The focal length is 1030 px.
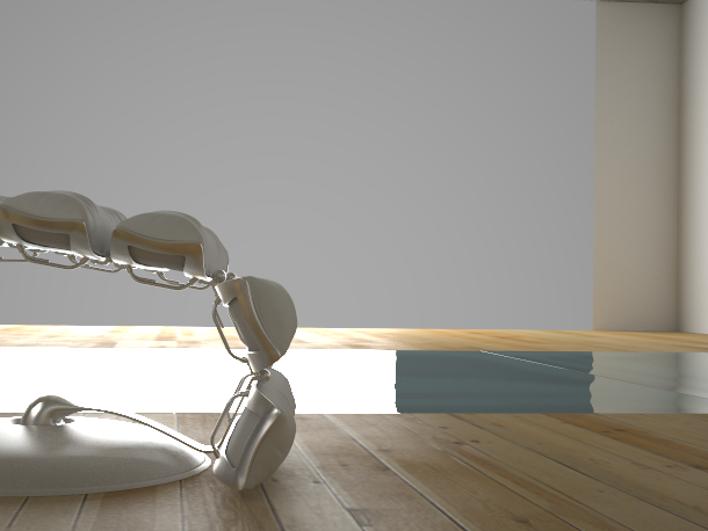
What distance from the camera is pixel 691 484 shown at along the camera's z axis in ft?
5.18

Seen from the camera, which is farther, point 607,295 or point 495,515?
point 607,295

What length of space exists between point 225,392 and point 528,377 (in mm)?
1151

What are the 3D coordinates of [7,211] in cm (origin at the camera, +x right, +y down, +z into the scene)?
(-46, -7, 134)

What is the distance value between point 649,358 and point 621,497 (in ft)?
10.5

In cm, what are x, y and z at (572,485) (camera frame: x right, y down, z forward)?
(32, 32, 154)

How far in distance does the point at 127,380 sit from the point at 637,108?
19.0 feet

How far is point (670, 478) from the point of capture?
63.9 inches

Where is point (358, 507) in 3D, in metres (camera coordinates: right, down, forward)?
(0.00, 0.32, 1.34)

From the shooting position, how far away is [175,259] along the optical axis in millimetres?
1386

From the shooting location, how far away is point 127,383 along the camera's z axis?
2.97 m

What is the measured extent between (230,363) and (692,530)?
2.69 m

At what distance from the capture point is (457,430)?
2.11m

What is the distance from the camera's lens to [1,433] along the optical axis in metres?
1.51

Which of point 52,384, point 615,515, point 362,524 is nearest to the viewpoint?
point 362,524

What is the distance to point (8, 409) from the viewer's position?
2277 millimetres

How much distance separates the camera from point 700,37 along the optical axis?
301 inches

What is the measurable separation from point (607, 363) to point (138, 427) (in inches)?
113

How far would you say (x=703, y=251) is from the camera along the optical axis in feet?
24.7

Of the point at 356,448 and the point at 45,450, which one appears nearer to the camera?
the point at 45,450

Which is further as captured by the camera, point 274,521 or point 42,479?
point 42,479

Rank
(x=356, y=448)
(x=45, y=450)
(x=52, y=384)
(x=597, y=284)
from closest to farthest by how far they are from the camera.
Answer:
(x=45, y=450), (x=356, y=448), (x=52, y=384), (x=597, y=284)

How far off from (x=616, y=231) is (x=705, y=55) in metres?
1.38
